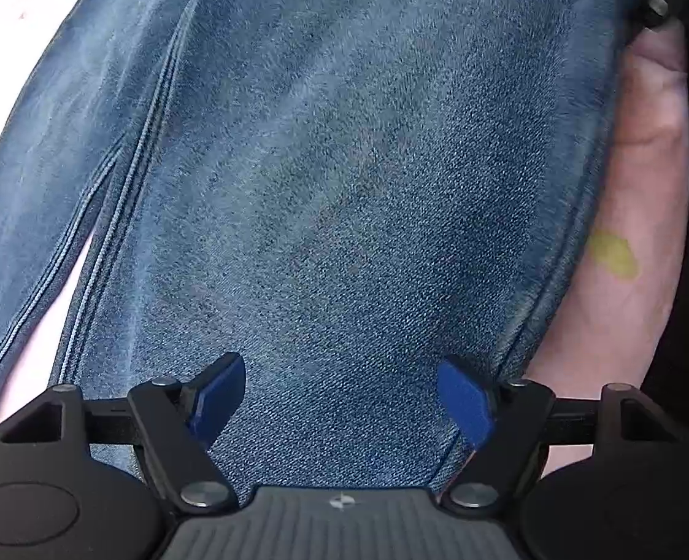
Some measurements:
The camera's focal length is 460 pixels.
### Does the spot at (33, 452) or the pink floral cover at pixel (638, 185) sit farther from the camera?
pink floral cover at pixel (638, 185)

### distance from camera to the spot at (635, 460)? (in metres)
0.062

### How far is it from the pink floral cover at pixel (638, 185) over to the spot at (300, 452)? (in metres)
0.153

